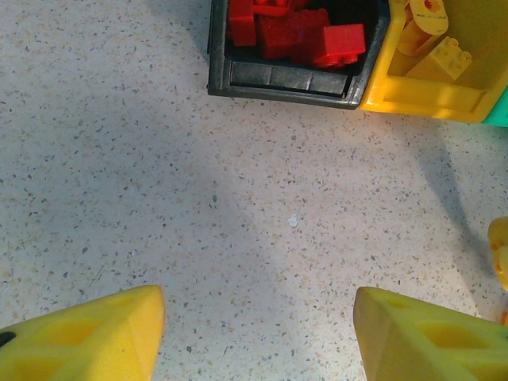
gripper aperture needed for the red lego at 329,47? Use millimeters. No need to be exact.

~26 mm

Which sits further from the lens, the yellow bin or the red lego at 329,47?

the yellow bin

